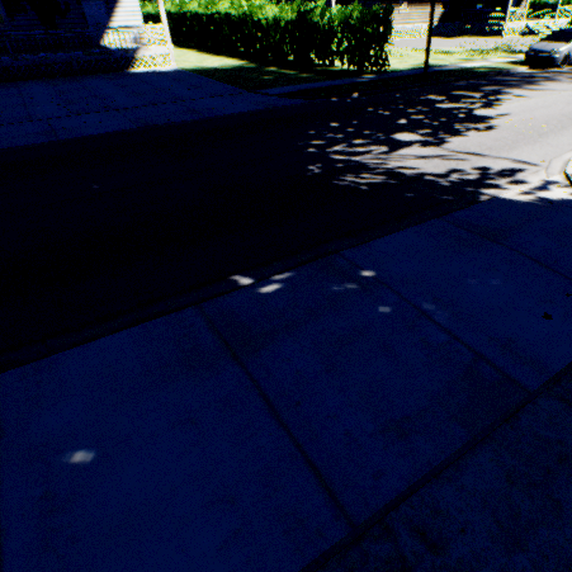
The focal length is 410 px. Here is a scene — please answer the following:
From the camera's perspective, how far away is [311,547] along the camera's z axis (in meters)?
2.84

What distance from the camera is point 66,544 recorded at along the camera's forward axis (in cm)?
302

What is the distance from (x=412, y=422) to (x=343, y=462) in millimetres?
739

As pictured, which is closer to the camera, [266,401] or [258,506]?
[258,506]

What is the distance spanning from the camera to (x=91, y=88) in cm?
1919

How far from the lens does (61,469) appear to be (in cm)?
349

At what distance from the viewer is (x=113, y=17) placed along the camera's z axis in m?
26.1

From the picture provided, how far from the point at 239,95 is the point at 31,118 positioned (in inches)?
281

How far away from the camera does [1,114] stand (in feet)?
50.0

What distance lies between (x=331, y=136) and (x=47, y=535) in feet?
34.2

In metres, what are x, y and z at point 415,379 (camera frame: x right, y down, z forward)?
(1.30, 0.93, 3.91)

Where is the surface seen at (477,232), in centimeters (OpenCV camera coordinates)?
(307, -85, 616)

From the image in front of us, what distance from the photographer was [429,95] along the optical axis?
49.7 ft

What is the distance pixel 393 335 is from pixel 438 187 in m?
4.63

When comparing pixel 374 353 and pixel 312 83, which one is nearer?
pixel 374 353

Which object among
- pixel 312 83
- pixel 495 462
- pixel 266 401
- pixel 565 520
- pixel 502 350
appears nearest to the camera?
pixel 565 520

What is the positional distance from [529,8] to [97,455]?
59.1 meters

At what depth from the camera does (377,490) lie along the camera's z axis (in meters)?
3.10

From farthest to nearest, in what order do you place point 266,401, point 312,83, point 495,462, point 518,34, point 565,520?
point 518,34 > point 312,83 > point 266,401 > point 495,462 > point 565,520

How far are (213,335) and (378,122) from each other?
998 centimetres

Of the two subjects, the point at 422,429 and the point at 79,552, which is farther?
the point at 422,429

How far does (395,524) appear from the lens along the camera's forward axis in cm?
289

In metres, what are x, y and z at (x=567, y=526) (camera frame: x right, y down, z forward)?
(2.04, 1.74, 2.72)
